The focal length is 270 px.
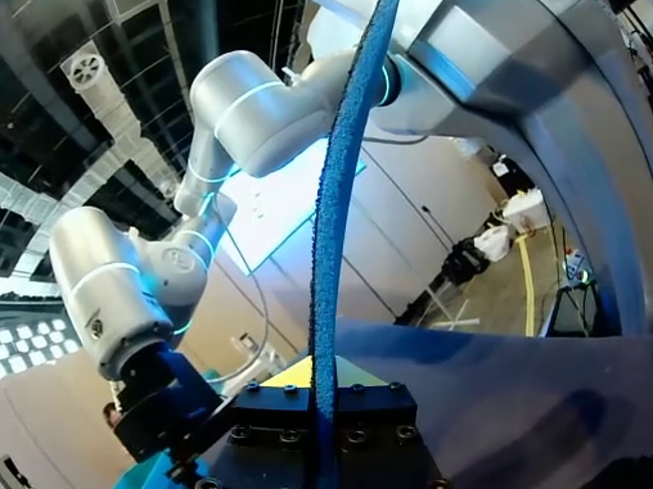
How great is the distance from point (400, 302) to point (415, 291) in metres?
0.17

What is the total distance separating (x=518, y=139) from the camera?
400 millimetres

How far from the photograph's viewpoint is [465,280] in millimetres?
2051

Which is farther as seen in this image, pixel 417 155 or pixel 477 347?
pixel 417 155

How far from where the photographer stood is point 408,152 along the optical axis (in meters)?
2.39

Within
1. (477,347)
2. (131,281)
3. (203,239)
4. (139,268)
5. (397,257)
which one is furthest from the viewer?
(397,257)

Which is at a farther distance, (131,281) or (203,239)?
(203,239)

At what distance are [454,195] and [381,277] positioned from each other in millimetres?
1104

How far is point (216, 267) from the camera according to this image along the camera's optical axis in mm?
2104

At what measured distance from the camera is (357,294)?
2204mm

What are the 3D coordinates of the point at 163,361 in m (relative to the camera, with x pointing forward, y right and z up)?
(0.179, -0.134, -0.095)

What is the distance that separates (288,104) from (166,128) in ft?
17.67

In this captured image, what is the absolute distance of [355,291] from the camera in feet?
7.23

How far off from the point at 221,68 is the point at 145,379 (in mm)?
364

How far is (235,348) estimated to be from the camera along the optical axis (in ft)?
6.75

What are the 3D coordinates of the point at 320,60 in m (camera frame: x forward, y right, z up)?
(0.361, -0.009, 0.293)

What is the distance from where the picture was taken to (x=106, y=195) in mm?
3988

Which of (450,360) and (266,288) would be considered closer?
(450,360)

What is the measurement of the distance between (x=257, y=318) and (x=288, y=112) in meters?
2.01

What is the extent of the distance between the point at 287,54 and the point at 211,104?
5.55 metres

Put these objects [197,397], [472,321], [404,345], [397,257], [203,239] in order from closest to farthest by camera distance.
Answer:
[197,397] < [404,345] < [203,239] < [472,321] < [397,257]

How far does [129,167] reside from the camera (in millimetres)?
4118

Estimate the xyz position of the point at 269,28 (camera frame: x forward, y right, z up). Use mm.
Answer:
(3603, -998, 3829)
